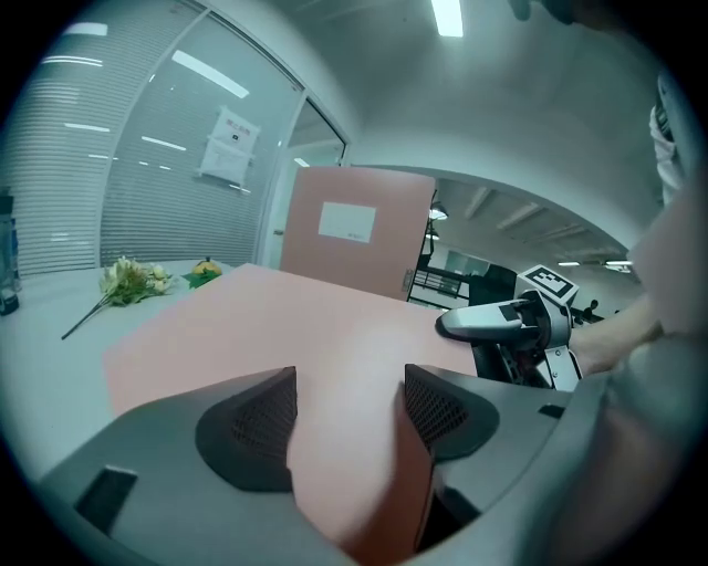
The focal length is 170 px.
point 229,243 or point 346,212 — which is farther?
point 229,243

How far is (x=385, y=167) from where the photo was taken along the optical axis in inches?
74.71

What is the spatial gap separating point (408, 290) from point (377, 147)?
246.0 centimetres

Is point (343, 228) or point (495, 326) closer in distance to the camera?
point (495, 326)

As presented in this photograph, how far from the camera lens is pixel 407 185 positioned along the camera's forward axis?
223 mm

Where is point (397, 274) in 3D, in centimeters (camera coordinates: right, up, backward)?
(6.9, 1.7, -24.8)

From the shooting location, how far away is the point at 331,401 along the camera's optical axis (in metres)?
0.090

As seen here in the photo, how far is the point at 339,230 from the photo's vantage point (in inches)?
10.30

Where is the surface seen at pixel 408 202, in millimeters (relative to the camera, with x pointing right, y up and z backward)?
(84, 124, -227)

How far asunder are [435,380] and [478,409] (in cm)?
2.4

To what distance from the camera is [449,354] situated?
0.389 ft

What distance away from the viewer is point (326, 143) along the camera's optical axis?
173.7 centimetres

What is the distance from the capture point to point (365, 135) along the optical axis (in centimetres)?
187.7

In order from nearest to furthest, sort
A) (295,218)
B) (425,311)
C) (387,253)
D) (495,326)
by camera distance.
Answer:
(495,326), (425,311), (387,253), (295,218)

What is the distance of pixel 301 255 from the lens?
288mm

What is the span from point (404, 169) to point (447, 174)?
0.536 meters

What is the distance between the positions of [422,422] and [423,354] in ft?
0.189
